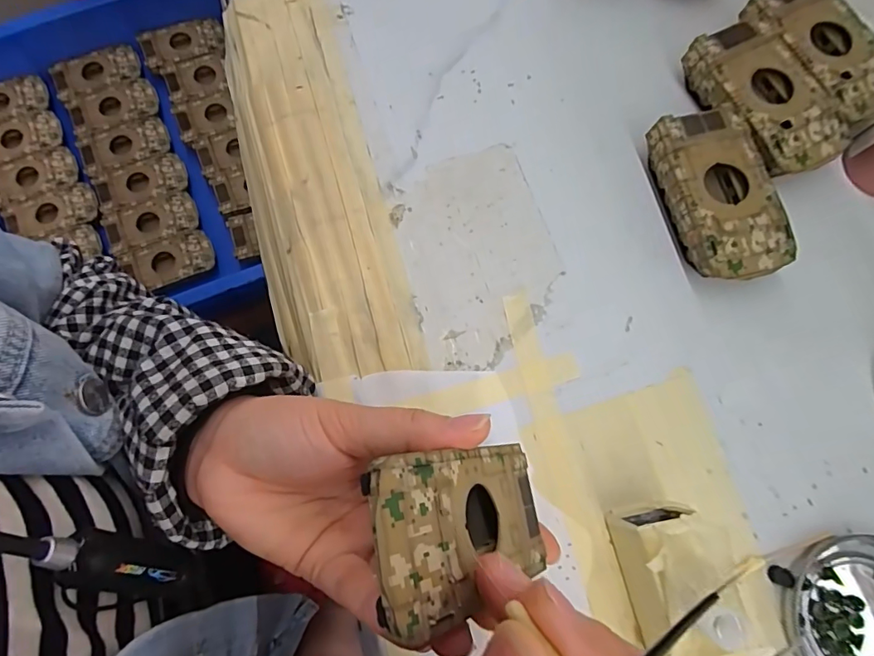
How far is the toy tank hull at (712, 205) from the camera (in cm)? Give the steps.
Endpoints: (685, 114), (753, 278)
True size ≈ 10.0 cm
Size in the image = √((753 - 685)² + (278 - 114)²) = 178 px
Focal length ≈ 480 px
Distance from the camera = focal length × true size / size in the image = 480 × 10.0 / 178 = 27.0 cm
